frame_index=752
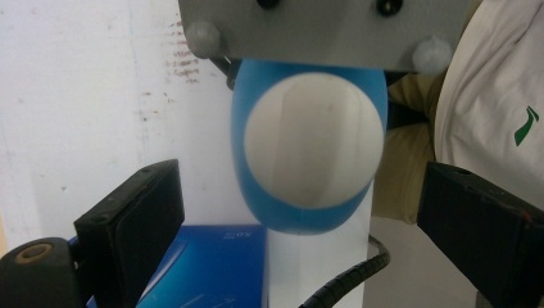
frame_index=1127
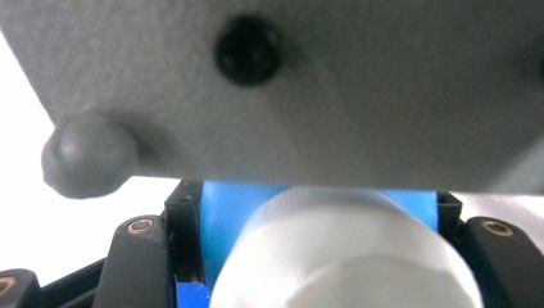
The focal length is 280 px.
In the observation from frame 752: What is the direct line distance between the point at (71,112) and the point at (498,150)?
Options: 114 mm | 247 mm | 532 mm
532 mm
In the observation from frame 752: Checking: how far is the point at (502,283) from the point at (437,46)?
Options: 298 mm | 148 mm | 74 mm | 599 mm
74 mm
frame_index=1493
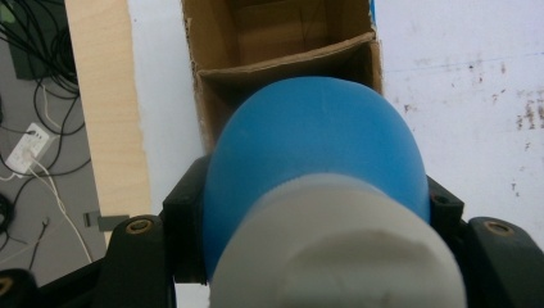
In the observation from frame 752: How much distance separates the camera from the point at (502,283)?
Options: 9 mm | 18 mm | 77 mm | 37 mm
77 mm
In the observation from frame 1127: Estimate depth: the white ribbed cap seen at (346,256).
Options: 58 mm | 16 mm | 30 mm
58 mm
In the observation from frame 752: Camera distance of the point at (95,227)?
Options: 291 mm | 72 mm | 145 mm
72 mm
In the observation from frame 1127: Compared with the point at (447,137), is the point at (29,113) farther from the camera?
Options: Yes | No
Yes
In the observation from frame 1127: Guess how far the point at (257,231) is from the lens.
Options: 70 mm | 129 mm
70 mm
